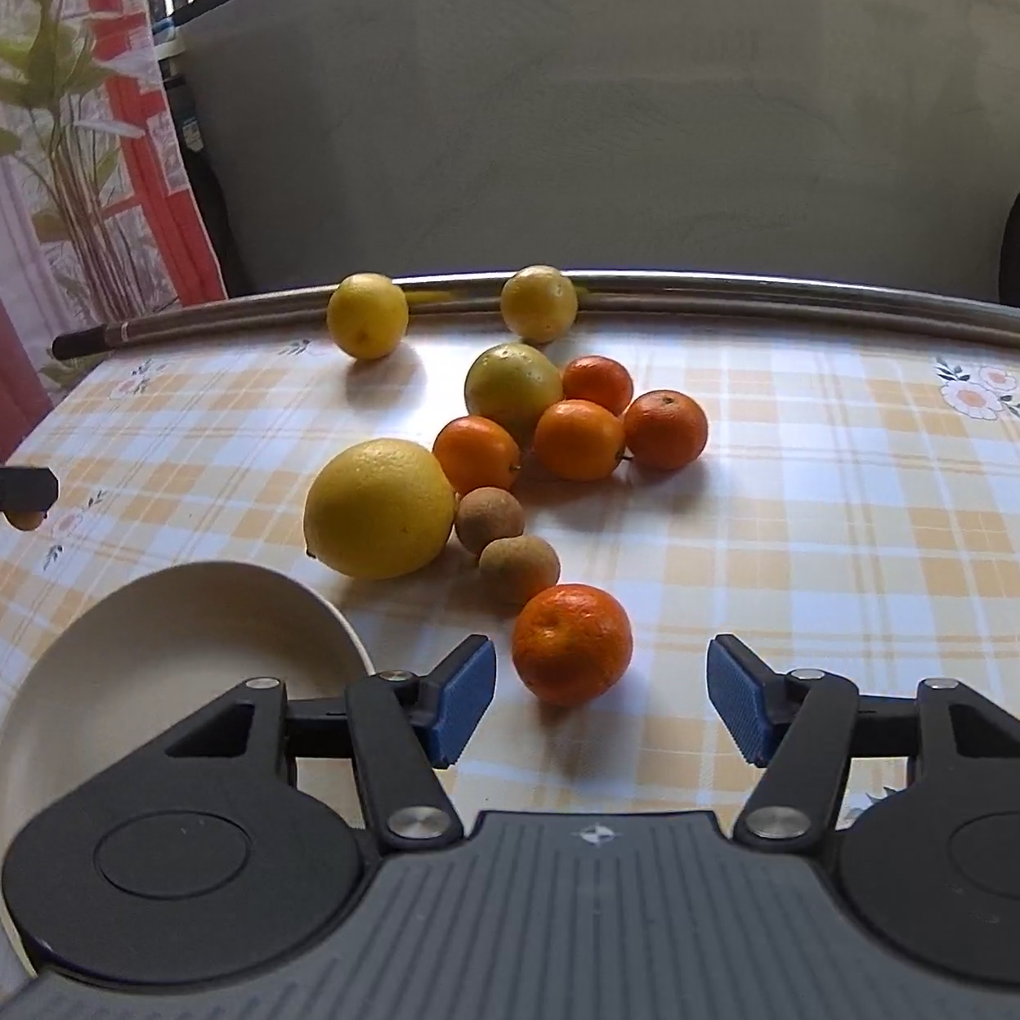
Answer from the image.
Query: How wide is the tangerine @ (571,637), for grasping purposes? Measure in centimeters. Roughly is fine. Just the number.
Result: 4
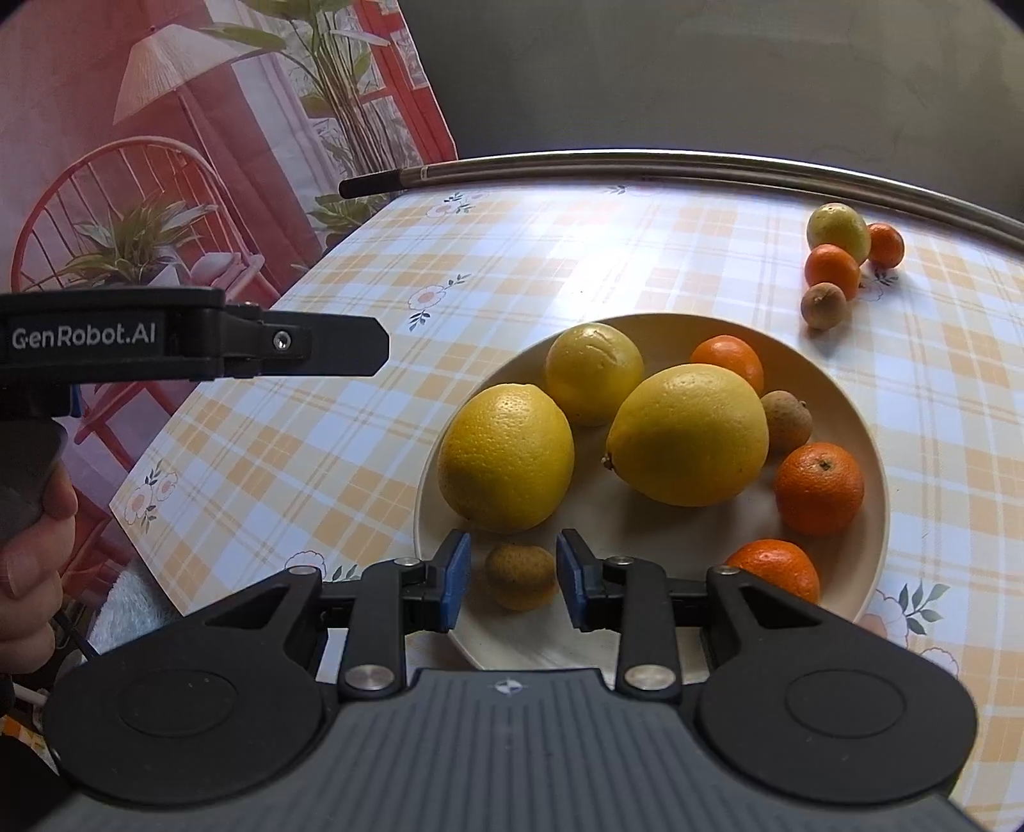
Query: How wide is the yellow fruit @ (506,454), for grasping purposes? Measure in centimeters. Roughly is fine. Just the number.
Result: 5
